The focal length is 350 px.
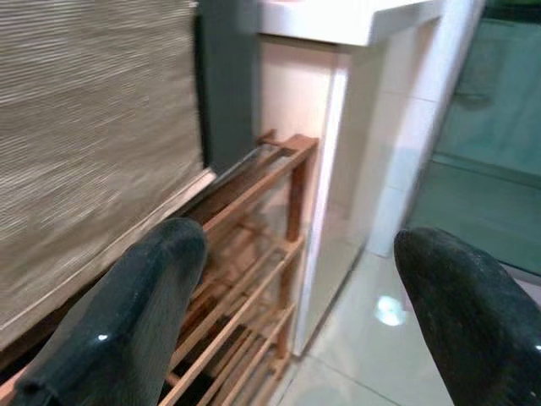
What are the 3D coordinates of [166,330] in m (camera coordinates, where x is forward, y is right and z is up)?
(0.076, -0.023, -0.028)

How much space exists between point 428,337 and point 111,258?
0.209 m

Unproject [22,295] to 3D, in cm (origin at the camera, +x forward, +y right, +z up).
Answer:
(18.8, -13.8, -5.0)

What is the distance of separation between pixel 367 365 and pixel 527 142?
0.752 m

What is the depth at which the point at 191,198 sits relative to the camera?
0.299 meters

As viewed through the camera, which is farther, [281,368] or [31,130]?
[281,368]

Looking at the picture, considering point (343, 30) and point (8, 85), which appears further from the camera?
point (343, 30)

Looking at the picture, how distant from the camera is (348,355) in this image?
85.5cm

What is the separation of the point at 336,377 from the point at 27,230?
2.645 ft

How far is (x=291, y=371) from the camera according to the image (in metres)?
0.823

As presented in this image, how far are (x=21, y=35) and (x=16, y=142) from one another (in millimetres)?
47

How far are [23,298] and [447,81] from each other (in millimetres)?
907

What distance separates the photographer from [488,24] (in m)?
0.851

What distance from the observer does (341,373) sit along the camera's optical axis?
2.704 ft

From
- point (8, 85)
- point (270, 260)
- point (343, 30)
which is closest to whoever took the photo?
point (8, 85)

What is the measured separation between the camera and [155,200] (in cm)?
26.1

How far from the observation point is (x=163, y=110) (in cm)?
23.7

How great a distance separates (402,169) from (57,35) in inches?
36.79

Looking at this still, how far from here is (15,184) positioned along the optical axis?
0.163 m

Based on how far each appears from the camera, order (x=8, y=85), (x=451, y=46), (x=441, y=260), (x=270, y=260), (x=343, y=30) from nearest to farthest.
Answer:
1. (x=441, y=260)
2. (x=8, y=85)
3. (x=343, y=30)
4. (x=270, y=260)
5. (x=451, y=46)

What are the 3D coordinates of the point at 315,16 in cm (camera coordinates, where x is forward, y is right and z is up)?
(38.2, 4.8, 21.0)

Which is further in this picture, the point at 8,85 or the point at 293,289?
the point at 293,289

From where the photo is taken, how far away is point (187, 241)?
0.087 metres
